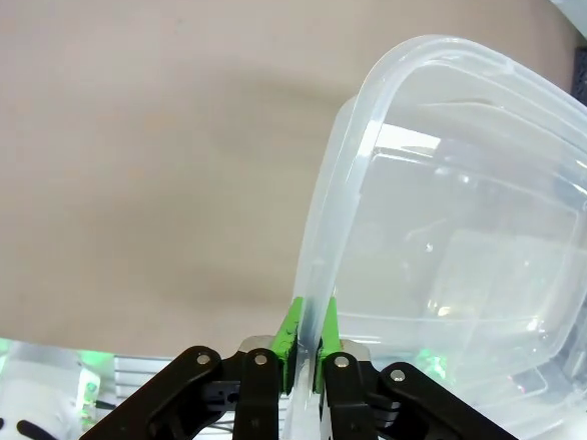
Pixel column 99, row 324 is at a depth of 13.0 in.
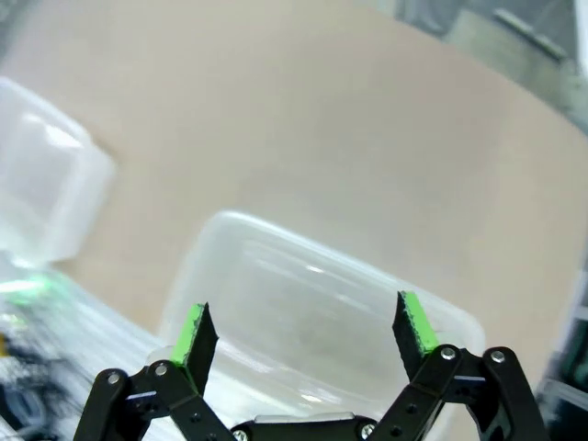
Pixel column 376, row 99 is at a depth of 17.3 in.
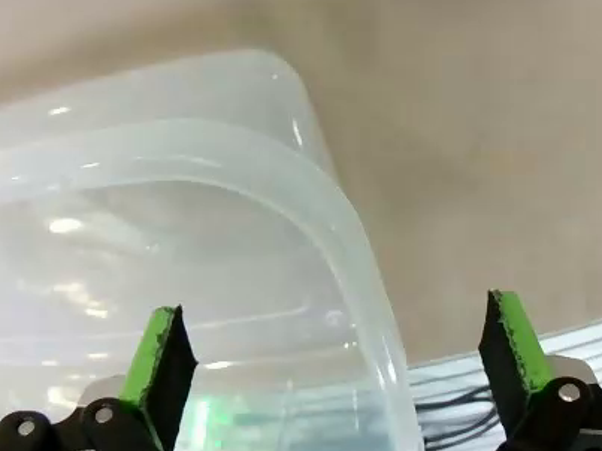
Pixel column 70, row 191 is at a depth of 8.8 in.
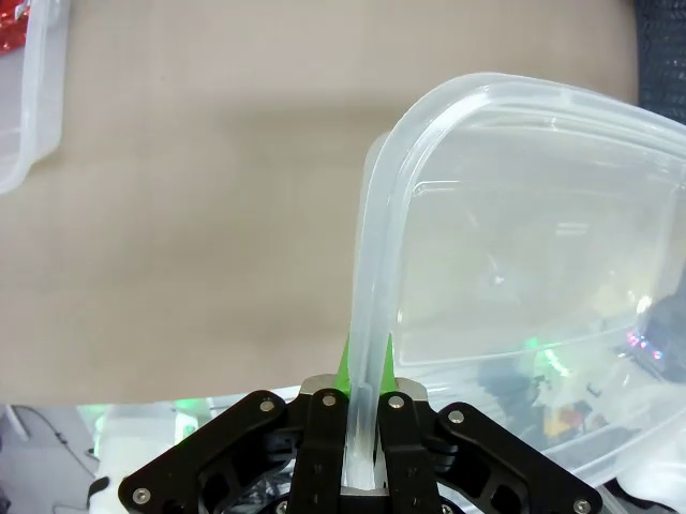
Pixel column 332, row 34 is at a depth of 12.0 in.
